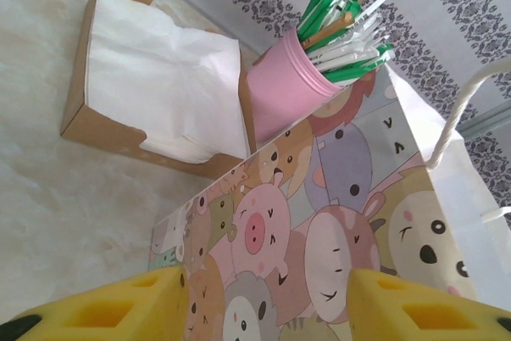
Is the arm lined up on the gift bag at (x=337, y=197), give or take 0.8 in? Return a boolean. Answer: False
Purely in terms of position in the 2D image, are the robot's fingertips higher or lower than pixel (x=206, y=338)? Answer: Higher.
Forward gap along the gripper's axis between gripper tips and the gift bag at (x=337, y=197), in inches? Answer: 3.0 in.
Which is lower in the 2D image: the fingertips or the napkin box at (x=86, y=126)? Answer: The fingertips.
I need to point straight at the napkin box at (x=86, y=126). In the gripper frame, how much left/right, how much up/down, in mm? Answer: Left by 167 mm, then down by 33 mm.
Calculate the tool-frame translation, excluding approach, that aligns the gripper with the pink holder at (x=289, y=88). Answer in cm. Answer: Right by 2.8 cm, then down by 3.6 cm.
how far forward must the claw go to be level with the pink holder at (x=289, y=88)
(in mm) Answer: 372 mm.
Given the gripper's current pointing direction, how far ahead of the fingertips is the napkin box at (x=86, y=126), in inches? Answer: 8.5 in.
